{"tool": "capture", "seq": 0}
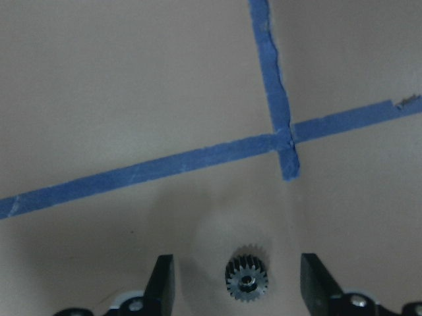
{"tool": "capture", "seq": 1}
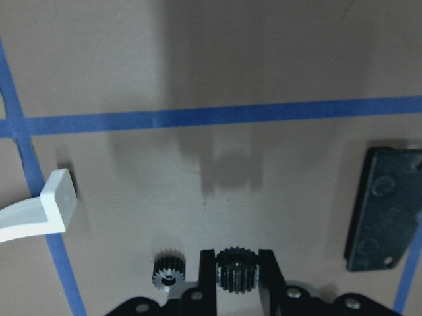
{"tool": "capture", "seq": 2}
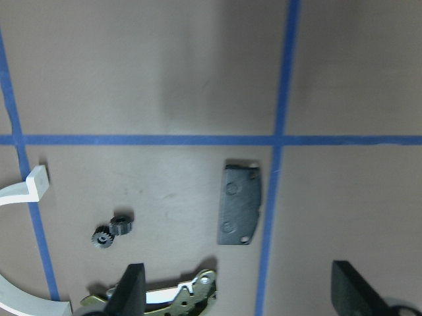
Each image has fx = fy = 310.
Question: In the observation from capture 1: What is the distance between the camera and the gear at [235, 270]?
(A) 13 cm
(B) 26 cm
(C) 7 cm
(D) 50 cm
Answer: (A)

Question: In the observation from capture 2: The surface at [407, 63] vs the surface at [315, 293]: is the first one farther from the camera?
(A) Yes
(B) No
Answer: (B)

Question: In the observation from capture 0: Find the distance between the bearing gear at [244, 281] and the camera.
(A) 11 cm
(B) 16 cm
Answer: (B)

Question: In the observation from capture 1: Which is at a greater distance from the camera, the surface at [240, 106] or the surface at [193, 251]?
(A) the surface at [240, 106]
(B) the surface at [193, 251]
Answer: (B)

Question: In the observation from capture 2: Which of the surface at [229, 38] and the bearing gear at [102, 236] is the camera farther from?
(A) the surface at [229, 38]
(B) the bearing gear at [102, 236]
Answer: (B)

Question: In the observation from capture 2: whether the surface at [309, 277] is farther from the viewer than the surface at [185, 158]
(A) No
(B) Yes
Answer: (B)

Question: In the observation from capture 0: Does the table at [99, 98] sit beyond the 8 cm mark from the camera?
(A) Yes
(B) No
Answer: (A)

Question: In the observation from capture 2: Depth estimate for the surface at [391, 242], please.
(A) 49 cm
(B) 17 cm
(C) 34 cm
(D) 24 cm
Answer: (C)

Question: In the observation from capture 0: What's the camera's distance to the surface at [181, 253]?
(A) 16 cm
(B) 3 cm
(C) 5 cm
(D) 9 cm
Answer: (A)

